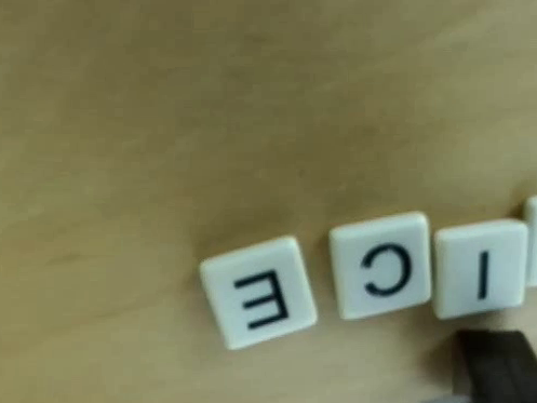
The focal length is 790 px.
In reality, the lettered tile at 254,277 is 0.018m wide.
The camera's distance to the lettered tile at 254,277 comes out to 0.144m.
